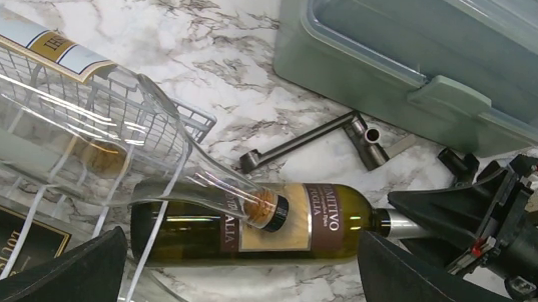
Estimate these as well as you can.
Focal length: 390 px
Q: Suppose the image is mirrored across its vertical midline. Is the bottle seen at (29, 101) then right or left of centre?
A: right
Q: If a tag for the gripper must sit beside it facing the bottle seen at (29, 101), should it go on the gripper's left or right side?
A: left
